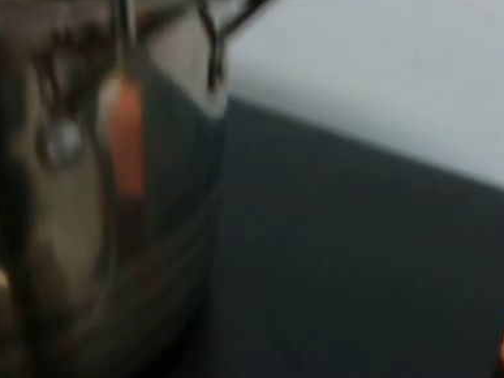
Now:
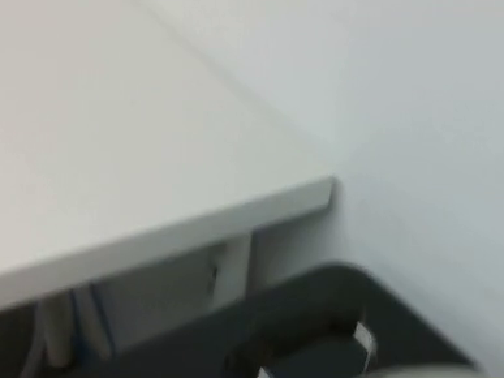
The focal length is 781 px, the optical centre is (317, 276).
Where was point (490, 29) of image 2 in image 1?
out of view
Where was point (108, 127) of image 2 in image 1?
out of view
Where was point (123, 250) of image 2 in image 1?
out of view
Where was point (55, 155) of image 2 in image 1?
out of view
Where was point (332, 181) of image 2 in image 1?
out of view
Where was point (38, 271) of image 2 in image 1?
out of view
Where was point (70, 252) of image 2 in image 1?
out of view
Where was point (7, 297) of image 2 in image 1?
out of view
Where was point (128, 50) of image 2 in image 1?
out of view
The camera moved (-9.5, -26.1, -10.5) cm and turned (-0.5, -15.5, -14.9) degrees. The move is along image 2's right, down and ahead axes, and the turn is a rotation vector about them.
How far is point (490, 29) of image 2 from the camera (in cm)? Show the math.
In image 1: out of view, so can't triangulate
Depth ~ 46.9 cm
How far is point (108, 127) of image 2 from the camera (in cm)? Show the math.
In image 1: out of view, so can't triangulate
Depth ~ 62.2 cm
